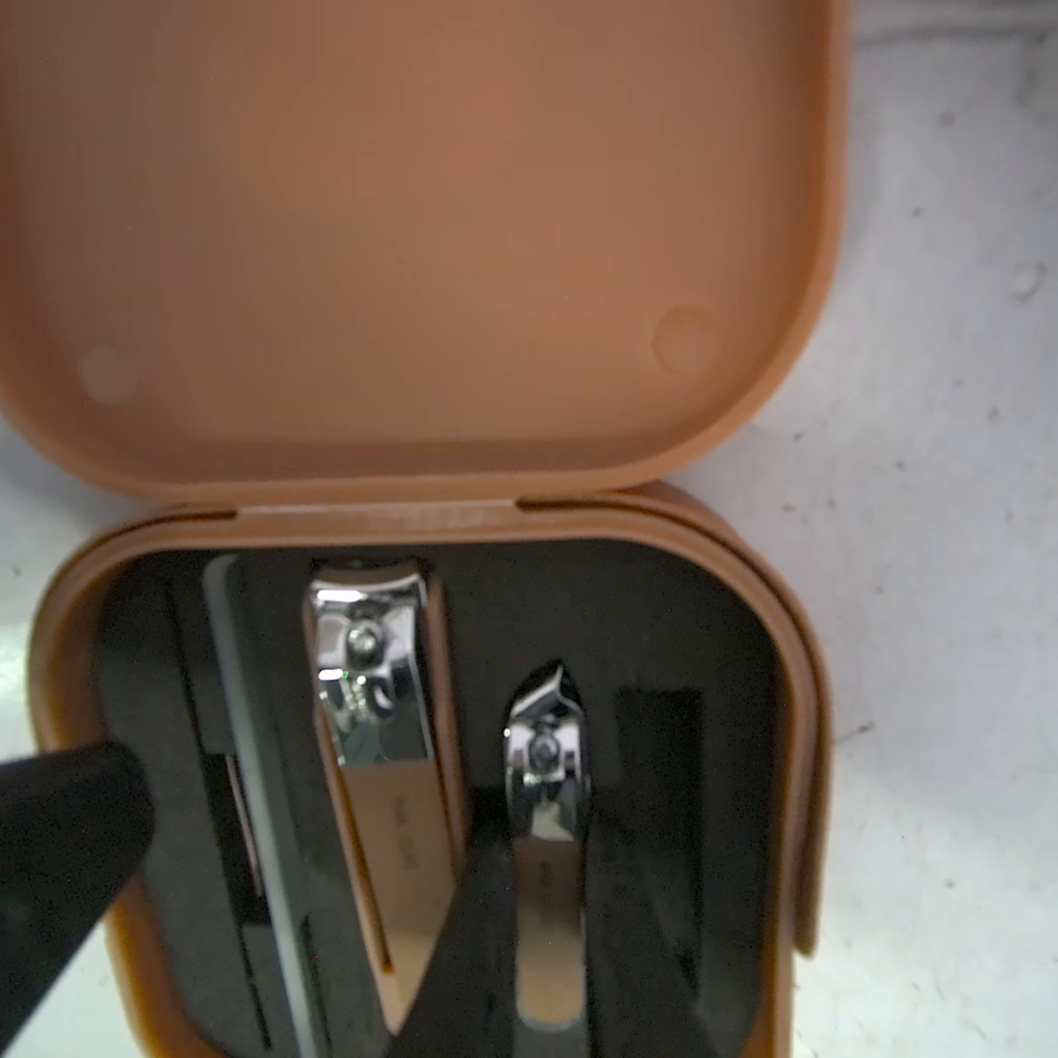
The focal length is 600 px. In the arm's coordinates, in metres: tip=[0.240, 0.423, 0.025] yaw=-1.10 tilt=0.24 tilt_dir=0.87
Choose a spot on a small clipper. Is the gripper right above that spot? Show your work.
Small clipper: at (541, 758)
Going straight down, the gripper lands at: (553, 811)
Gap right in the image ~ 0.000 m
Gap up in the image ~ 0.021 m
Image right, in the arm's axes = (cos(yaw), sin(yaw)) = (cos(-1.10), sin(-1.10)) = (0.454, -0.891)
Image up, in the arm's axes = (-sin(yaw), cos(yaw)) = (0.891, 0.454)
Move = gap right * image right + gap up * image up = 0.000 * (0.454, -0.891) + 0.021 * (0.891, 0.454) = (0.019, 0.010) m
Target = tip + move = (0.240, 0.423) + (0.019, 0.010) = (0.259, 0.433) m
Distance to move = sqrt(0.019**2 + 0.010**2) = 0.021 m
Lined up (within 0.02 m)? 0.021 >= 0.02, so no
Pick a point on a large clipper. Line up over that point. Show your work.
Large clipper: at (383, 733)
Going straight down, the gripper lands at: (553, 811)
Gap right in the image ~ -0.022 m
Gap up in the image ~ 0.026 m
Image right, in the arm's axes = (cos(yaw), sin(yaw)) = (cos(-1.10), sin(-1.10)) = (0.454, -0.891)
Image up, in the arm's axes = (-sin(yaw), cos(yaw)) = (0.891, 0.454)
Move = gap right * image right + gap up * image up = -0.022 * (0.454, -0.891) + 0.026 * (0.891, 0.454) = (0.013, 0.031) m
Target = tip + move = (0.240, 0.423) + (0.013, 0.031) = (0.253, 0.454) m
Distance to move = sqrt(0.013**2 + 0.031**2) = 0.034 m
Already lined up (within 0.02 m)? 0.034 >= 0.02, so no
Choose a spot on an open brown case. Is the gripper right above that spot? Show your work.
Open brown case: at (368, 227)
Going straight down, the gripper lands at: (553, 811)
Gap right in the image ~ -0.023 m
Gap up in the image ~ 0.087 m
Image right, in the arm's axes = (cos(yaw), sin(yaw)) = (cos(-1.10), sin(-1.10)) = (0.454, -0.891)
Image up, in the arm's axes = (-sin(yaw), cos(yaw)) = (0.891, 0.454)
Move = gap right * image right + gap up * image up = -0.023 * (0.454, -0.891) + 0.087 * (0.891, 0.454) = (0.067, 0.060) m
Target = tip + move = (0.240, 0.423) + (0.067, 0.060) = (0.307, 0.483) m
Distance to move = sqrt(0.067**2 + 0.060**2) = 0.090 m
Lined up (within 0.02 m)? 0.090 >= 0.02, so no
